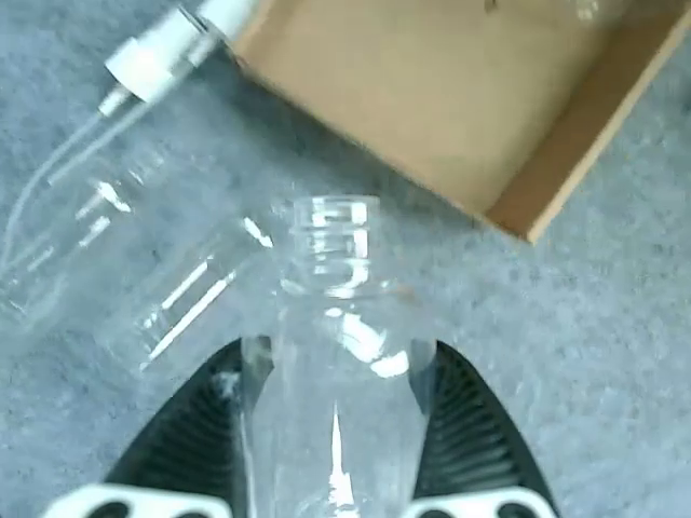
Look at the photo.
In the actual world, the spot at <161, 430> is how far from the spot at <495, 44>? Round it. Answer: 9 inches
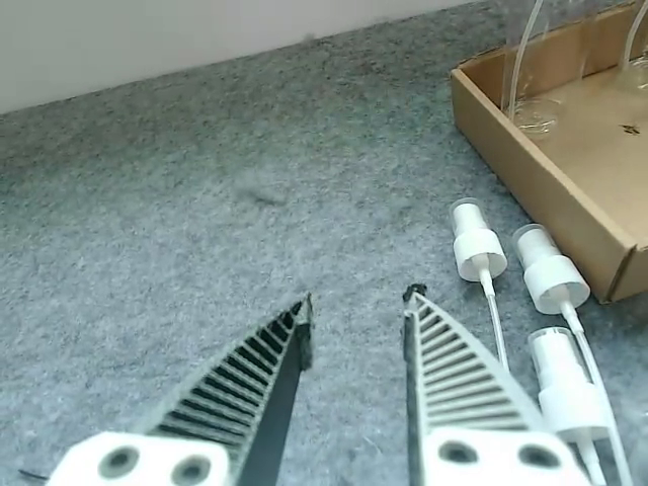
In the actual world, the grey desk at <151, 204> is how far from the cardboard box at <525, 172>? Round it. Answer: 9 inches
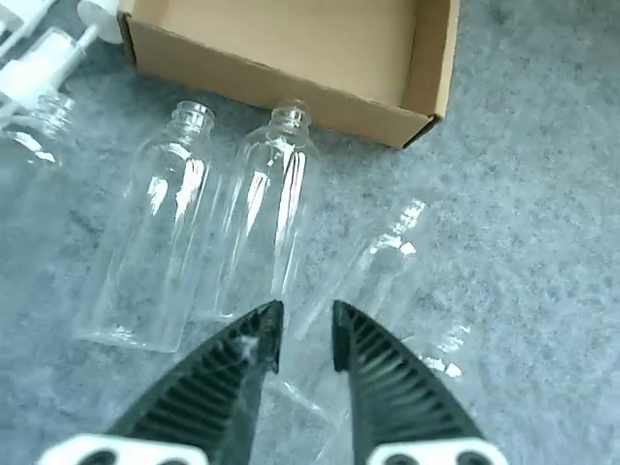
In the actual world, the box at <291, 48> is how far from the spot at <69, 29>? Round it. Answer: 4 inches
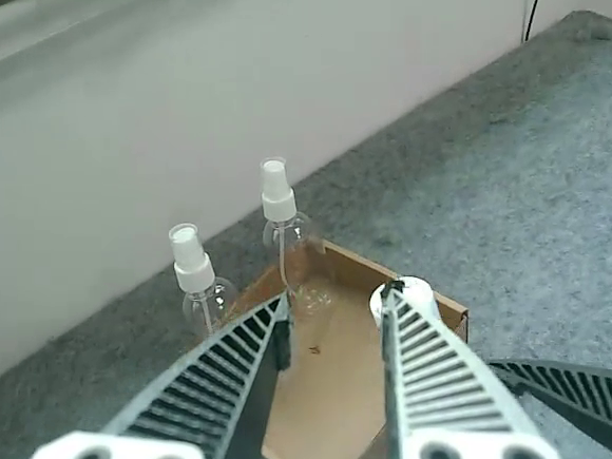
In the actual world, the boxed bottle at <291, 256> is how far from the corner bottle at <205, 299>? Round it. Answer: 3 inches
